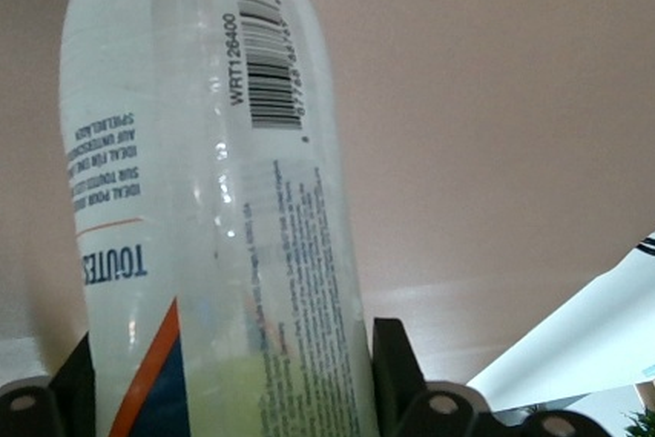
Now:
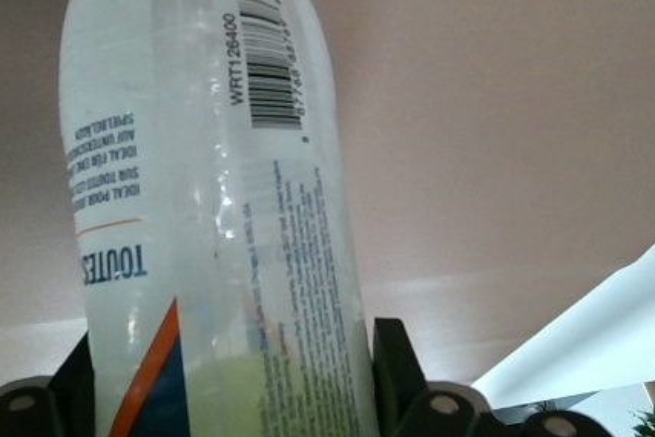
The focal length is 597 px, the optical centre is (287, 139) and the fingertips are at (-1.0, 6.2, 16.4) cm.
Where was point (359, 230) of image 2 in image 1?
[357, 232]
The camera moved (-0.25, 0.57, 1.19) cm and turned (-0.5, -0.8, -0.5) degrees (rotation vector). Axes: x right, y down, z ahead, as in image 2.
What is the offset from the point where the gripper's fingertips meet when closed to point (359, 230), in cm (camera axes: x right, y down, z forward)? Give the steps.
Same point in image 1: (357, 232)
Lens distortion: small
Without the rotation = (357, 232) rotated by (0.5, 0.8, 0.5) degrees = (365, 227)
Shift in x = 365 − 359 = 6 px, too small to triangulate
Depth by eye ≈ 41.5 cm
Right of the camera = (x − centre x) × depth ÷ focal length = (359 − 287) × 41.5 ÷ 597 = 5.0 cm
Down from the camera = (y − centre y) × depth ÷ focal length = (230 − 139) × 41.5 ÷ 597 = 6.3 cm
From the fingertips = (right, down, depth) − fingertips = (5.0, 6.3, 41.5) − (-1.0, 6.2, 16.4) = (6.0, 0.1, 25.1) cm
Is that point where the fingertips would close? no
